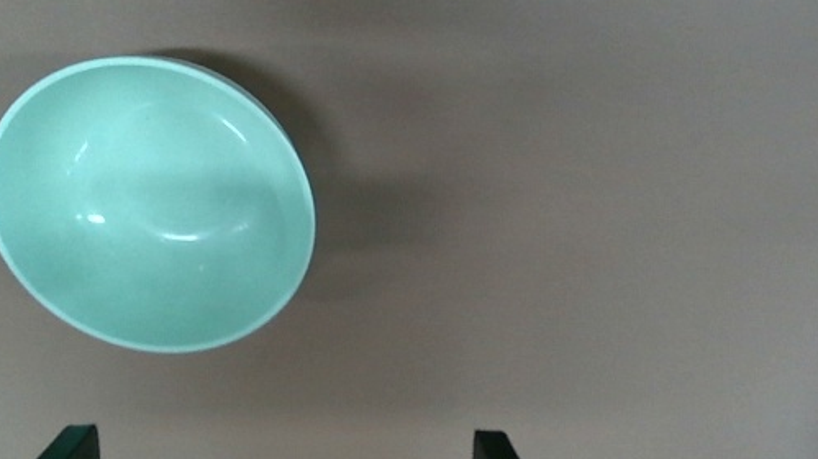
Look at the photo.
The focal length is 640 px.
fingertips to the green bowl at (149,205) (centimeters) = 17.6
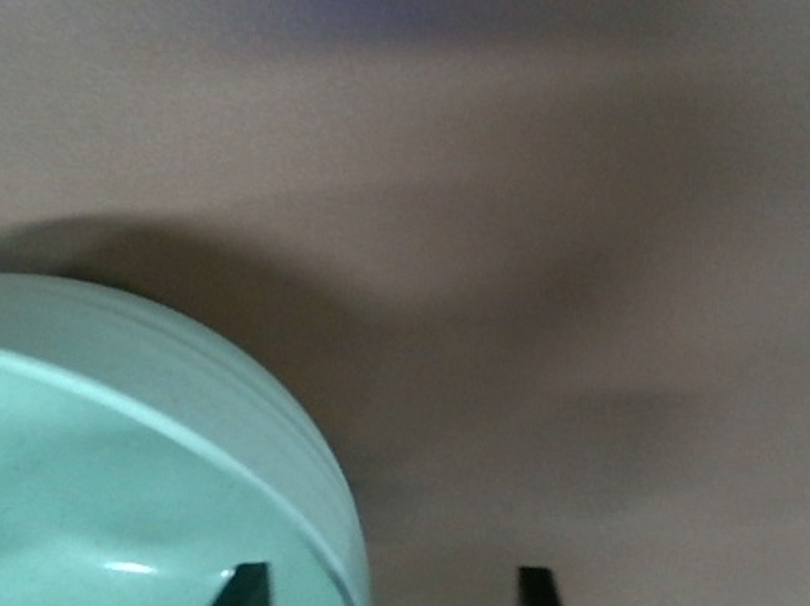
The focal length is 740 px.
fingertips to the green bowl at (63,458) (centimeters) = 8.5
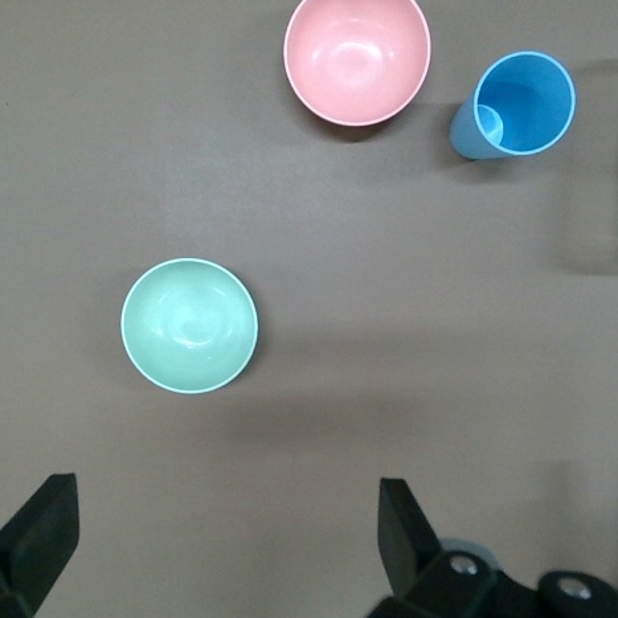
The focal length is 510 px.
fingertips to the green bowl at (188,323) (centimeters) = 39.6
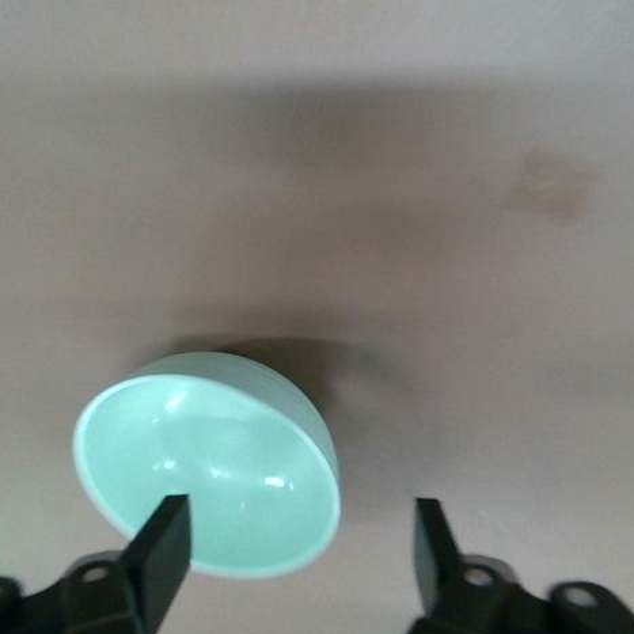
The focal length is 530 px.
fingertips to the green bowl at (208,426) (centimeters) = 14.1
